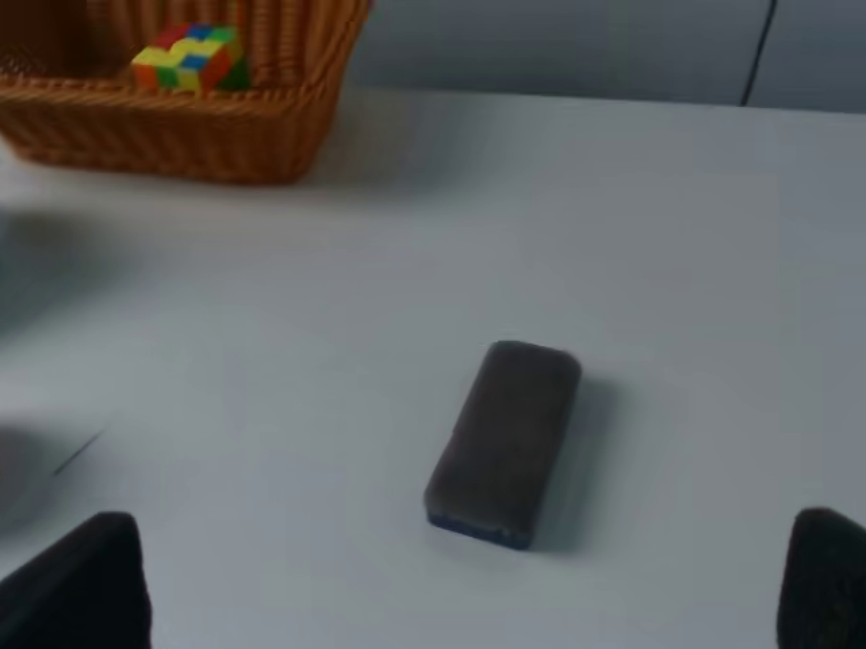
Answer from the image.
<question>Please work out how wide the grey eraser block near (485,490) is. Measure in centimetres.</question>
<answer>Approx. 5.1 centimeters</answer>
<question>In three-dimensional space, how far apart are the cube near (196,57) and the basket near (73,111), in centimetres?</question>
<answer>Approx. 10.7 centimeters</answer>
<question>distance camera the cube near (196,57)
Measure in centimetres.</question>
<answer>Approx. 59.9 centimeters</answer>
